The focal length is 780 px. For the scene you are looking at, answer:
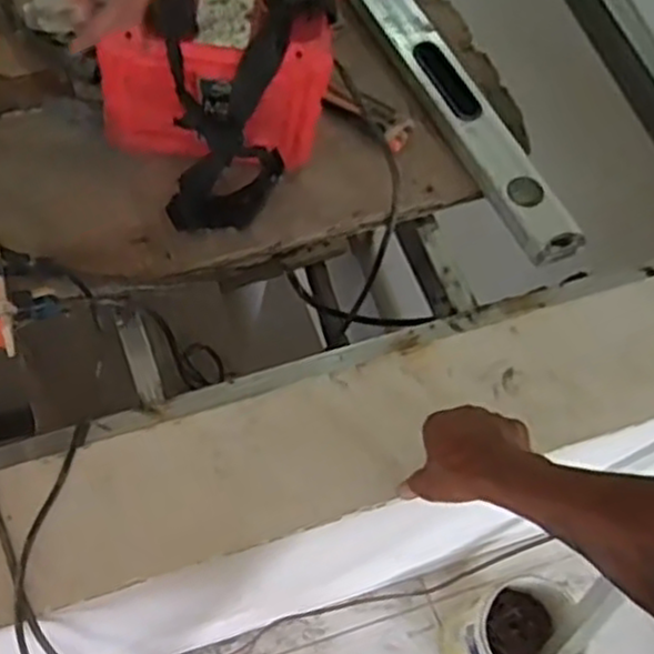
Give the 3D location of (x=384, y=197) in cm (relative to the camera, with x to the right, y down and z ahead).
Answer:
(5.0, -12.3, 85.0)

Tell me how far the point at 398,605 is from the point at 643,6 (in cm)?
94.8

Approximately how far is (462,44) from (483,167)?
0.177 m

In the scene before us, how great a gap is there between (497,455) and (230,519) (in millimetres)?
238

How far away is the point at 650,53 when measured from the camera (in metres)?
1.050

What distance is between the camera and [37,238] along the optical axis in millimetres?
783

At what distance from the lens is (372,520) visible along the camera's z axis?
1.127 m

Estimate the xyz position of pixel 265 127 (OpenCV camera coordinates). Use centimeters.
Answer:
(-6.7, -18.7, 80.4)

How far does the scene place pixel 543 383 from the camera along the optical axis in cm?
80.1

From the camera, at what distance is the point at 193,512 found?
0.677m

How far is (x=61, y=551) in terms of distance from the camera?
0.626 m

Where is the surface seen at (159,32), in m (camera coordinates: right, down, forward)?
(-0.154, -0.254, 0.724)

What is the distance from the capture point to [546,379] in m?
0.801

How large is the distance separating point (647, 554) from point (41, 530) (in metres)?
0.454

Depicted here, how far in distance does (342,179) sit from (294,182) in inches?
1.96

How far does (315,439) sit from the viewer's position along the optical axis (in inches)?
29.01

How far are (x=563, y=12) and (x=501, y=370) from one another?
1.859 ft

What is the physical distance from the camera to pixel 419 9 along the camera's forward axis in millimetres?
964
